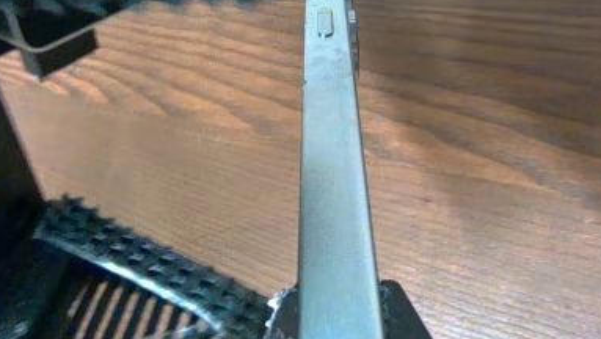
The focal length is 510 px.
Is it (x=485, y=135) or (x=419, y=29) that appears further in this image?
(x=419, y=29)

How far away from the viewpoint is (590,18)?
23.2 cm

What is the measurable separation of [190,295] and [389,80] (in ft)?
0.64

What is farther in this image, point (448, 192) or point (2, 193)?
point (448, 192)

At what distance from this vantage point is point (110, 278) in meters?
0.13

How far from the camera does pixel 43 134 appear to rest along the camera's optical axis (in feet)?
1.52

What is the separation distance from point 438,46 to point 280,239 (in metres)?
0.14

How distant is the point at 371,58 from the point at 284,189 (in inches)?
3.64

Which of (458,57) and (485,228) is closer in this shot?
(485,228)

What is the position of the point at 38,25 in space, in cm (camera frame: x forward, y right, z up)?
(13.9, -7.0, 3.9)

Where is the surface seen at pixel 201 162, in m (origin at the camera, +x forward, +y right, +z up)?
(0.349, -0.066, 0.005)

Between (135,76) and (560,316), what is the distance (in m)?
0.34

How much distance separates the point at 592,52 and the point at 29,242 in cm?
23.8

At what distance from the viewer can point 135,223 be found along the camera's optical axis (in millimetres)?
368

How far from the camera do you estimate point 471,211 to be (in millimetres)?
243

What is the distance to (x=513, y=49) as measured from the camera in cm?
24.8

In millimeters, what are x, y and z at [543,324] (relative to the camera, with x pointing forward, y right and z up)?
(215, 104, -66)

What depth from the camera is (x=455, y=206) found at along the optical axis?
9.74 inches

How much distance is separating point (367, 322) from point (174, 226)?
28.7 cm

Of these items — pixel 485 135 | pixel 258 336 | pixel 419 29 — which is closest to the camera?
pixel 258 336

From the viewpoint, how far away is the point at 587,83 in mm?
226

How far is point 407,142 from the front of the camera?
27.0 cm

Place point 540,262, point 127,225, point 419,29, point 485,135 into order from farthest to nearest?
point 127,225 > point 419,29 > point 485,135 > point 540,262
